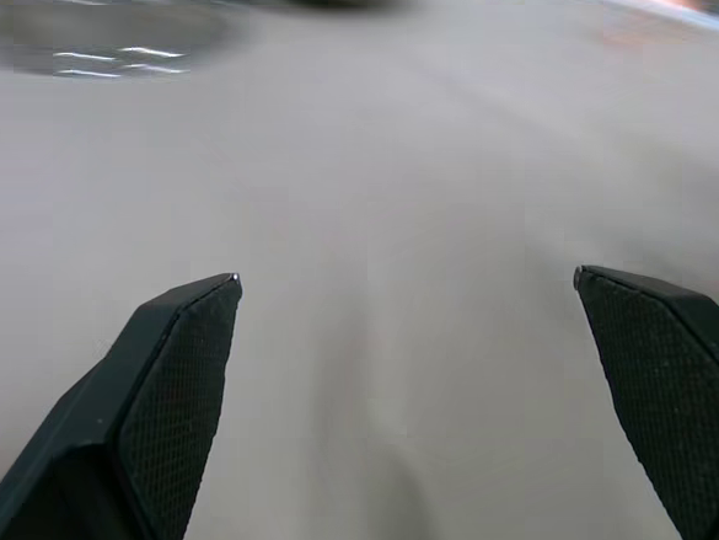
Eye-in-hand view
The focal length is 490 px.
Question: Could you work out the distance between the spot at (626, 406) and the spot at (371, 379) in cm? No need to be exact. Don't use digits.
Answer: ten centimetres

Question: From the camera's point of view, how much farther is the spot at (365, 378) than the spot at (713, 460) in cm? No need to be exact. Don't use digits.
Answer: eleven centimetres

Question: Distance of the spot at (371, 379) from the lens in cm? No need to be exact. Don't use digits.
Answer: eighteen centimetres

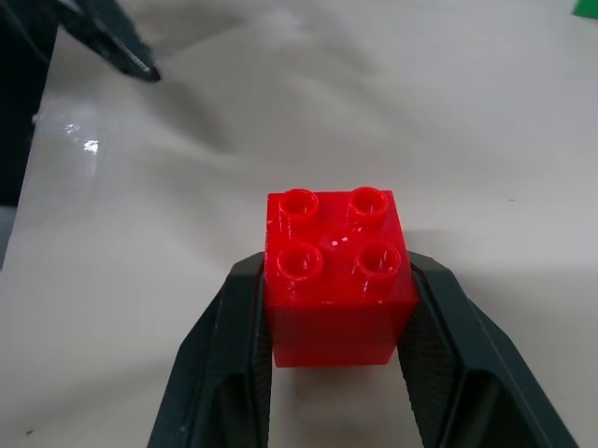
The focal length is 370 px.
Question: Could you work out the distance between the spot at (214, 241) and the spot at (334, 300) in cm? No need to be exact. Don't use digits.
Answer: seven centimetres

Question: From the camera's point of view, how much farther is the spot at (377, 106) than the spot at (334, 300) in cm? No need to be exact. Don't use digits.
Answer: nine centimetres

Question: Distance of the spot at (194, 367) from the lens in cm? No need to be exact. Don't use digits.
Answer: six centimetres

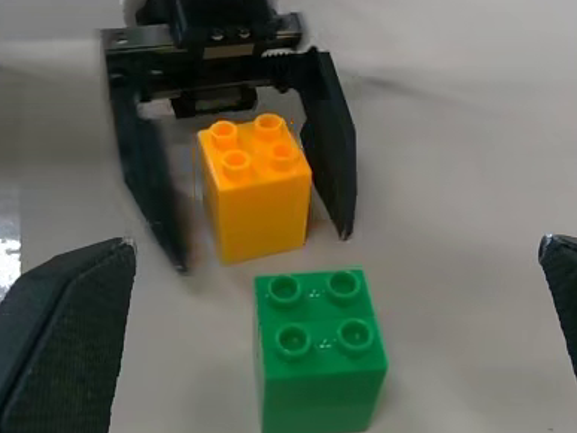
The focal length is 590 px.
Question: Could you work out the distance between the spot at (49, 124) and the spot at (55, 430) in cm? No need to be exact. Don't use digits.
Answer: twenty-one centimetres

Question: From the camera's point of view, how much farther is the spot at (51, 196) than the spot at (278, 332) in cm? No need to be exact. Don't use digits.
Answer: seven centimetres

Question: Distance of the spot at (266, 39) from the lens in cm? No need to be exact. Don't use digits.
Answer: twenty-one centimetres

